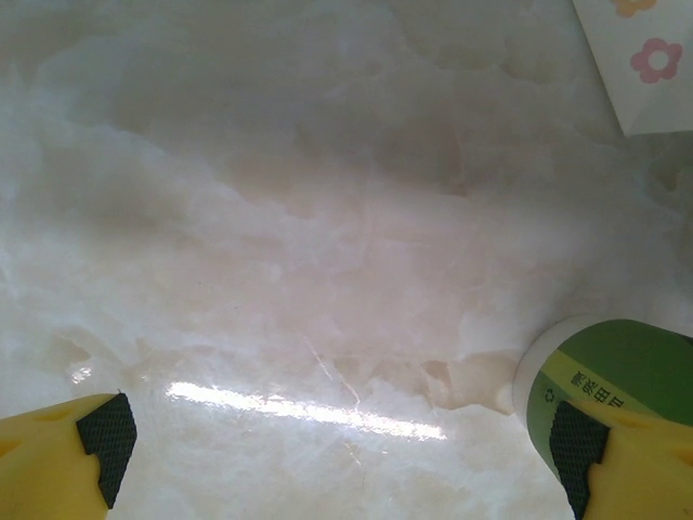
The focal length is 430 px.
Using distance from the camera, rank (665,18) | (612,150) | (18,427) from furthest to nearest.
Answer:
(612,150)
(665,18)
(18,427)

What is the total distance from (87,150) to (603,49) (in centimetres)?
17.1

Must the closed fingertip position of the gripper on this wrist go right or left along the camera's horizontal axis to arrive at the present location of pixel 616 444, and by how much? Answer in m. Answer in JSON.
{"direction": "right", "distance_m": 0.048}

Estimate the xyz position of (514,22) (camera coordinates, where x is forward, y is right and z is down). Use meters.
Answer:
(0.142, 0.059, -0.081)

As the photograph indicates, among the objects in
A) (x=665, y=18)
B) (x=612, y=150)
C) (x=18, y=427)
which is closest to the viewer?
(x=18, y=427)

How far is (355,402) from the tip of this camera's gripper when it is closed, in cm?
7.4

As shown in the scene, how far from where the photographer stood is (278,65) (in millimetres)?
134

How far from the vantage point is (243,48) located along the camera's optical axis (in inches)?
5.17

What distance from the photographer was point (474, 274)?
0.16 meters

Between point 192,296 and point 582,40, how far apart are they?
0.16 meters

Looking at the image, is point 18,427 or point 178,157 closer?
point 18,427

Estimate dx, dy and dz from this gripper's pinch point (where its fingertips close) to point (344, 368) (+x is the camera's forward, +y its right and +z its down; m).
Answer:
(0.068, 0.001, 0.006)

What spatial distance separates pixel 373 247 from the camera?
0.499ft

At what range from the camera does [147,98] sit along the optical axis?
0.13 metres

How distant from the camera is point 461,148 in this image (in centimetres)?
14.9

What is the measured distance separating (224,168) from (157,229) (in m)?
0.03

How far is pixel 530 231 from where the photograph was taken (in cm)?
16.0

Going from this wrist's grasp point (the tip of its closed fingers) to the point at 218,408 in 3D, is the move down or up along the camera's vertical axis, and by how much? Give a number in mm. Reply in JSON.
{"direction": "down", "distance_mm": 20}

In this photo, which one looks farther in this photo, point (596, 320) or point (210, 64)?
point (596, 320)

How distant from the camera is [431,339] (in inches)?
6.46

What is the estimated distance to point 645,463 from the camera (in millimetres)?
67

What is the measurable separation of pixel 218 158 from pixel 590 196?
0.450 ft

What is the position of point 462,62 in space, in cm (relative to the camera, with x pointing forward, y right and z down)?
(14.2, 4.2, -6.8)

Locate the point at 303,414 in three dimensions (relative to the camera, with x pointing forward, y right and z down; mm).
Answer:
(163, -14, 58)

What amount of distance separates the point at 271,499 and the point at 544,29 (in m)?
0.20

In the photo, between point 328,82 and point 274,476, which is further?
point 274,476

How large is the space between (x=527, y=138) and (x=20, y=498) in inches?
6.54
